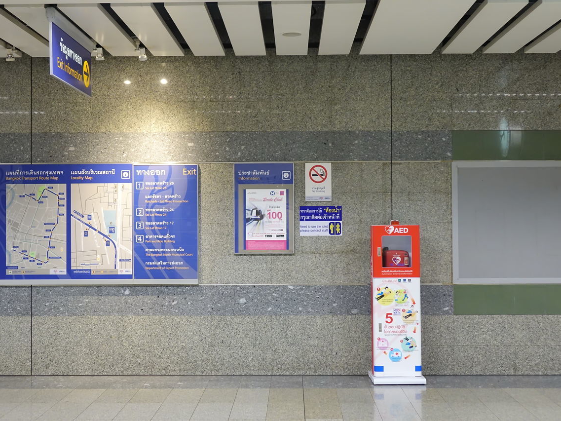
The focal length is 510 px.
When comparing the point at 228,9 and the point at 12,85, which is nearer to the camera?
the point at 228,9

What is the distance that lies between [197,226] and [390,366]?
2.40 m

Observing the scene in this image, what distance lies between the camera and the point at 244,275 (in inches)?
211

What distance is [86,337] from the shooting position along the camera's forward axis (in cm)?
538

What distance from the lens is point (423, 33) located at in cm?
463

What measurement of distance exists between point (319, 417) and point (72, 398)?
2280mm

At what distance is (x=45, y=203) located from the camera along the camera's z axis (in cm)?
541

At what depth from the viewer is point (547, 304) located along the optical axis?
17.4 feet

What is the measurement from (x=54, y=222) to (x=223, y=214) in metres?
1.80

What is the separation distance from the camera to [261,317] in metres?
5.35

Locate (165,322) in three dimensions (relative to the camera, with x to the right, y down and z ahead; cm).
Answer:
(-121, 117, 536)

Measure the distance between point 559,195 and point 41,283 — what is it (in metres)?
5.52

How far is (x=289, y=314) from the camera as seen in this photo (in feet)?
17.5

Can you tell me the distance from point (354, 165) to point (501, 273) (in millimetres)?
1907

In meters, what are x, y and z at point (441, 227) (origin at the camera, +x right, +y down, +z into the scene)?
(1.69, 0.18, 5.36)

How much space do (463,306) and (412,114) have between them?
2076 millimetres

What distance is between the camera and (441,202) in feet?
17.6

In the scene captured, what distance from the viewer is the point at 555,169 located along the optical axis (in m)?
5.36

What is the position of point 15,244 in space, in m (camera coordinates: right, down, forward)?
(-2.80, 0.36, 5.40)

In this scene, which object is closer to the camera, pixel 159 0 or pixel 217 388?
pixel 159 0

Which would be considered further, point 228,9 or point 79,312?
point 79,312
